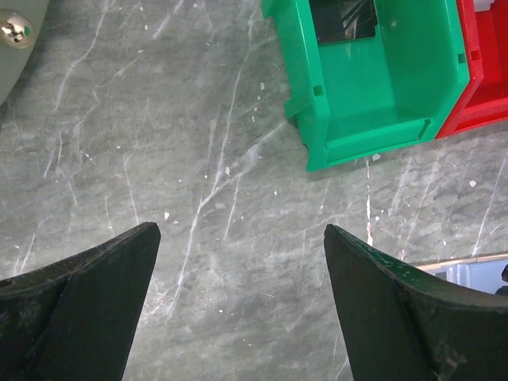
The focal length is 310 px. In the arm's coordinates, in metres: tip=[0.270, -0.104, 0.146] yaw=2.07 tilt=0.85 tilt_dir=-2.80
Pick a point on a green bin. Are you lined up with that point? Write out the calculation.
Green bin: pixel (371, 95)
Spot straight below the gripper: (231, 208)
Gap right in the image ≈ 0.133 m
Gap up in the image ≈ 0.105 m
Image right, in the arm's axes = (cos(yaw), sin(yaw)) = (cos(2.07), sin(2.07)) = (-0.479, 0.878)
Image up, in the arm's axes = (-sin(yaw), cos(yaw)) = (-0.878, -0.479)
Move = gap right × image right + gap up × image up = 0.133 × (-0.479, 0.878) + 0.105 × (-0.878, -0.479) = (-0.156, 0.066) m
Target = tip + move = (0.270, -0.104) + (-0.156, 0.066) = (0.114, -0.038) m
Distance to move = √((-0.156)² + 0.066²) = 0.169 m
Lined up (within 0.02 m)? 0.169 ≥ 0.02, so no
